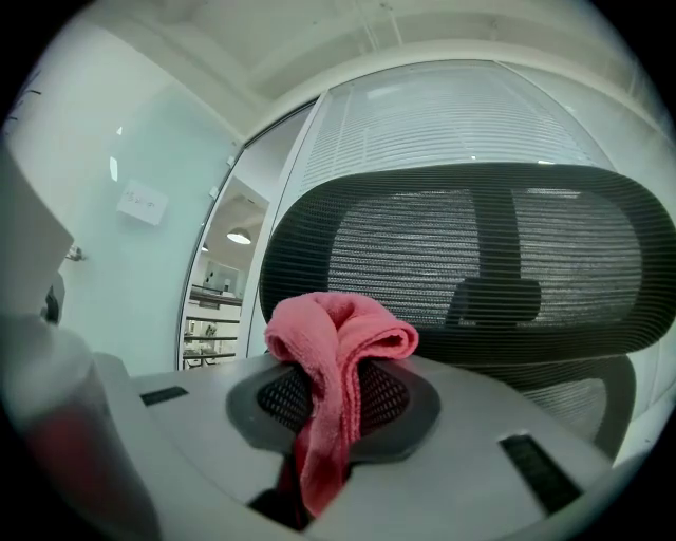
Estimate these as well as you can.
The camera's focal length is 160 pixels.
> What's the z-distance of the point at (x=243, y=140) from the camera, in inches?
Its depth is about 44.7 inches.
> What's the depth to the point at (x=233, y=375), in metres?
I'd say 0.052 metres.
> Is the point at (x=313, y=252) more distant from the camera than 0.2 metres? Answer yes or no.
No.
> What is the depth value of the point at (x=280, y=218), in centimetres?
I'd estimate 45.0 centimetres.
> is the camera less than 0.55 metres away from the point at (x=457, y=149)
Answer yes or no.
Yes.
